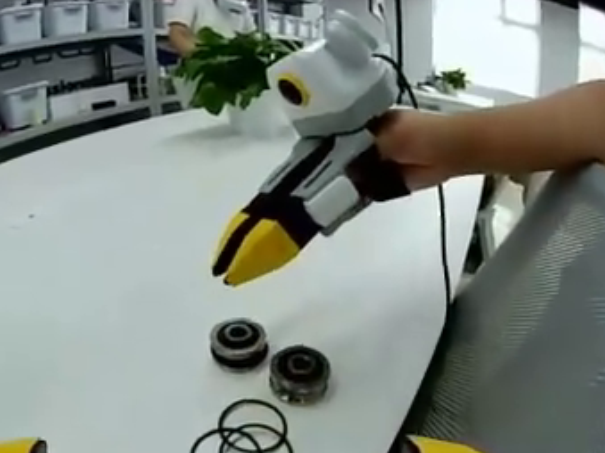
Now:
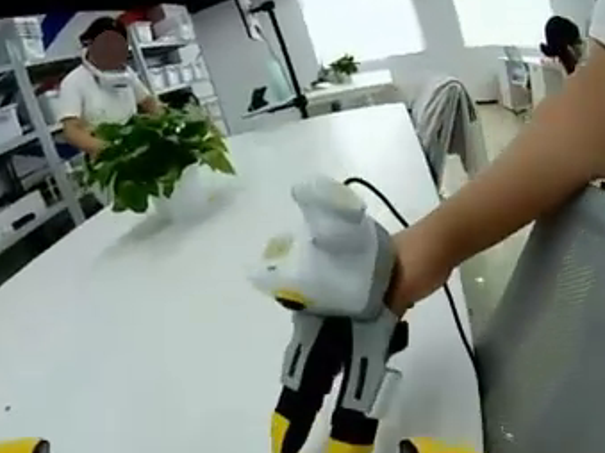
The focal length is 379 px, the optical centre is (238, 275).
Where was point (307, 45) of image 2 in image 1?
[427, 47]
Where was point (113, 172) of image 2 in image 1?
[200, 71]
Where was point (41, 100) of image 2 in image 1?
[157, 4]
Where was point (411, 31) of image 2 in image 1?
[529, 75]
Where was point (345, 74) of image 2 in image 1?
[452, 86]
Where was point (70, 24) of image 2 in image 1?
out of view
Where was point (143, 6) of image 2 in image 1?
out of view
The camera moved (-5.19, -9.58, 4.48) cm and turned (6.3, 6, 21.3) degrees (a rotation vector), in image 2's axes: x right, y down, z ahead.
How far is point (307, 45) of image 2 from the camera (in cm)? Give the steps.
Match in image 1: (427, 47)
Lens distortion: too large to triangulate
Depth by eye ≈ 468.8 cm
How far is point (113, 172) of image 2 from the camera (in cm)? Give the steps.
Match in image 1: (200, 71)
Lens distortion: too large to triangulate
Depth by eye ≈ 84.7 cm
